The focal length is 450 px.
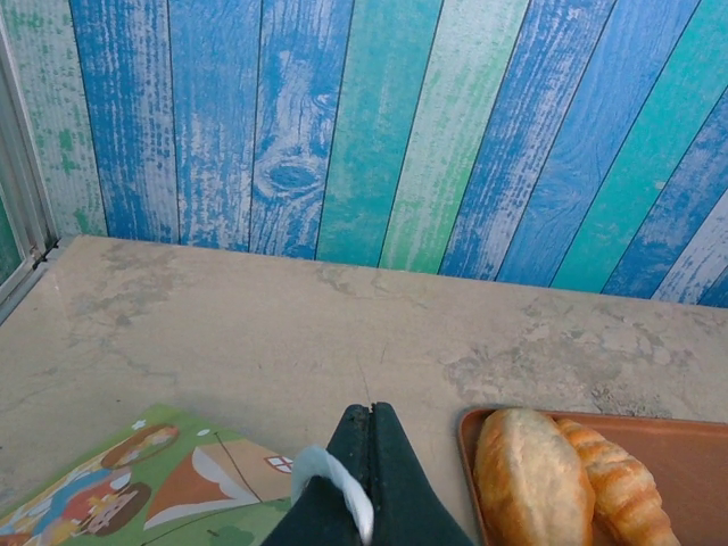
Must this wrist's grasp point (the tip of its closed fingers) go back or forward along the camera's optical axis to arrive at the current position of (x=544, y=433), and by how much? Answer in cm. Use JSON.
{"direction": "forward", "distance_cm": 28.8}

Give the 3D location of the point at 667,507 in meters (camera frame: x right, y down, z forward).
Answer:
(0.284, 0.221, 0.415)

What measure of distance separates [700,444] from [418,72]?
1.722ft

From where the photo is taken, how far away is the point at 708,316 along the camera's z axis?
2.312 ft

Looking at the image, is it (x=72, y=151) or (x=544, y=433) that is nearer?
(x=544, y=433)

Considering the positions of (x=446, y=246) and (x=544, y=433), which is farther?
(x=446, y=246)

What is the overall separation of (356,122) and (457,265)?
26.7 centimetres

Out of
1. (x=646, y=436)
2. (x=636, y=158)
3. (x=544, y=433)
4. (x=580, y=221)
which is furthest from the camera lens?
(x=580, y=221)

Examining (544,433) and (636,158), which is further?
(636,158)

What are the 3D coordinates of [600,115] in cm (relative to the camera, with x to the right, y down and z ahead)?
(29.8, -20.1, 56.1)

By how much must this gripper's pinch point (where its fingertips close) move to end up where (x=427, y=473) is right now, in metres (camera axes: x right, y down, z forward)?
(0.055, 0.149, 0.306)

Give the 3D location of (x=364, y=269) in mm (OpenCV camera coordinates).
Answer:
(-2, -6, 635)

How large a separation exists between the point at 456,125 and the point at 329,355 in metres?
0.323

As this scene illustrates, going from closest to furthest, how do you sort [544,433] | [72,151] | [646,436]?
1. [544,433]
2. [646,436]
3. [72,151]

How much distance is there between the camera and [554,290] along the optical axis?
0.685 metres

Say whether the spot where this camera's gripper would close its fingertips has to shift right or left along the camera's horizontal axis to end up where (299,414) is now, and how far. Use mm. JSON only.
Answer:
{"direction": "left", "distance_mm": 64}

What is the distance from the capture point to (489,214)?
0.634 m

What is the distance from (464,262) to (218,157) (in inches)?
14.90

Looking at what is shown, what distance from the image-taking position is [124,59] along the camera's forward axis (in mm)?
482

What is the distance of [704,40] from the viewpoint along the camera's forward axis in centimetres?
51.5

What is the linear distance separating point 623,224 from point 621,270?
0.087 m

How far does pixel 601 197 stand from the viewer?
2.065 feet

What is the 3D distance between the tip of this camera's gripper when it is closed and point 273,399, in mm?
363

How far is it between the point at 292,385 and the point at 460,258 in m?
0.337

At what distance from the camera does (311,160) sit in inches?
22.38

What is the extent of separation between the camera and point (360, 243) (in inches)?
25.37

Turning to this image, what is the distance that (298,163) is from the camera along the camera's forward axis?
22.41 inches
